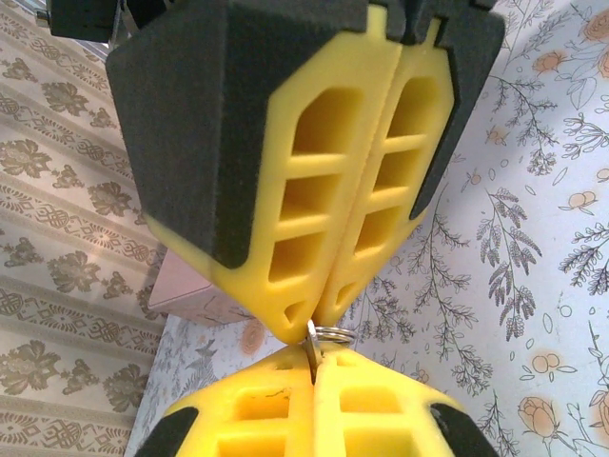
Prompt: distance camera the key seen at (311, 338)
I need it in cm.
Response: 7.8

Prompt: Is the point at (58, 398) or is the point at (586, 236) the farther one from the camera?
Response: point at (58, 398)

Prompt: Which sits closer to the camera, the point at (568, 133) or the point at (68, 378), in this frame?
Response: point at (568, 133)

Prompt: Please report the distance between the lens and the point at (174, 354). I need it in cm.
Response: 54.3

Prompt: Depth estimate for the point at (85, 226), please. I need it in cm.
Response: 60.0

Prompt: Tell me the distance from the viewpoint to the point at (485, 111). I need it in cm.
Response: 30.6

